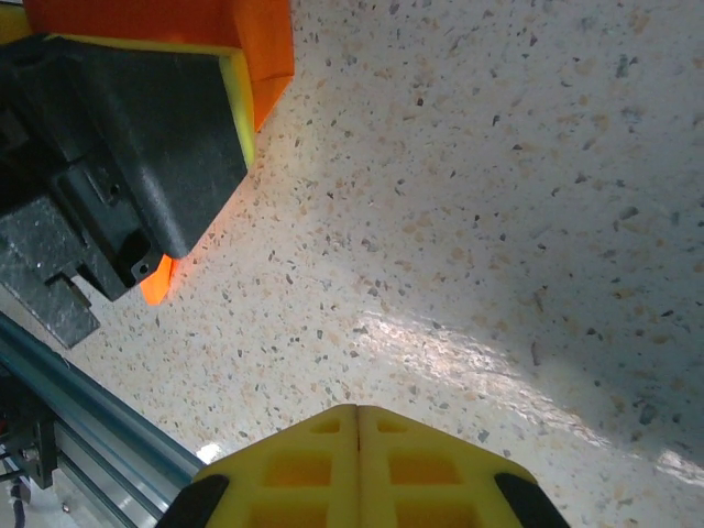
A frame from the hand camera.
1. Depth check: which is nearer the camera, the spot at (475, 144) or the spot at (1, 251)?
spot at (1, 251)
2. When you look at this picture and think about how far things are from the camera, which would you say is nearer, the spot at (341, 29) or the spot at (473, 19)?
spot at (473, 19)
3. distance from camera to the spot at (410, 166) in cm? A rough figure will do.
12
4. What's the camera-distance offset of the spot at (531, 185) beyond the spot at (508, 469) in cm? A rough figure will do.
4
